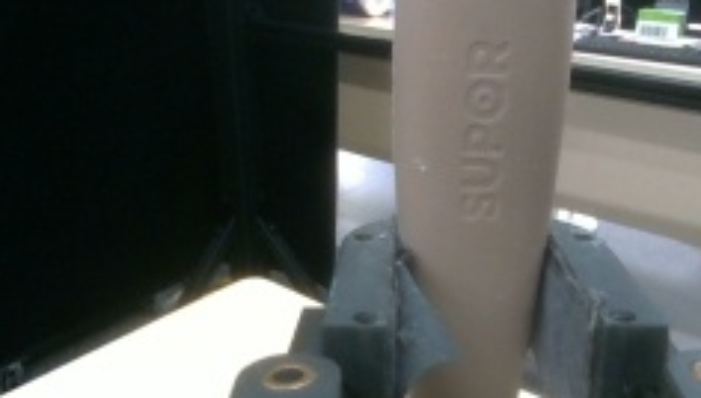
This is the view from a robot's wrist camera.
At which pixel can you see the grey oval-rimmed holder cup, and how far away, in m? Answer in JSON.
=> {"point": null, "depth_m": null}
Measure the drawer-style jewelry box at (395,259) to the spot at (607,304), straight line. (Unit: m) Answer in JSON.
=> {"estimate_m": null}
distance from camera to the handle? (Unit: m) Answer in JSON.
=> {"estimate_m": 0.088}
